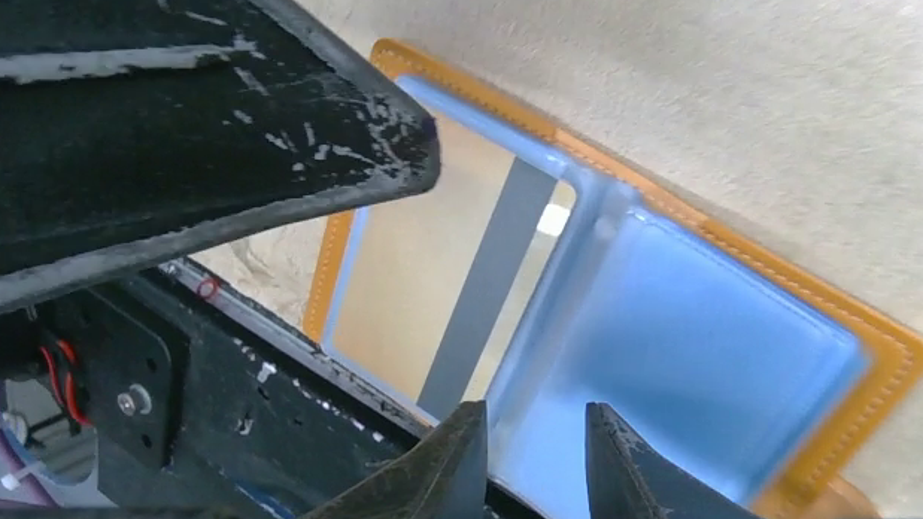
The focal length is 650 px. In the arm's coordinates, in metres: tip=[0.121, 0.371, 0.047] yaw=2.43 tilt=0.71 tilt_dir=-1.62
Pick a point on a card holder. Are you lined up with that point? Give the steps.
Card holder: at (686, 343)
Where the gripper would land if lowered straight down: (581, 383)
Offset right in the image ≈ 0.027 m
Offset up in the image ≈ 0.016 m
Image right, in the arm's axes = (cos(yaw), sin(yaw)) = (cos(2.43), sin(2.43)) = (-0.757, 0.653)
Image up, in the arm's axes = (-sin(yaw), cos(yaw)) = (-0.653, -0.757)
Move = offset right × image right + offset up × image up = 0.027 × (-0.757, 0.653) + 0.016 × (-0.653, -0.757) = (-0.031, 0.006) m
Target = tip + move = (0.121, 0.371) + (-0.031, 0.006) = (0.090, 0.377) m
Distance to move = √((-0.031)² + 0.006²) = 0.032 m
Lined up (within 0.02 m)? 0.032 ≥ 0.02, so no
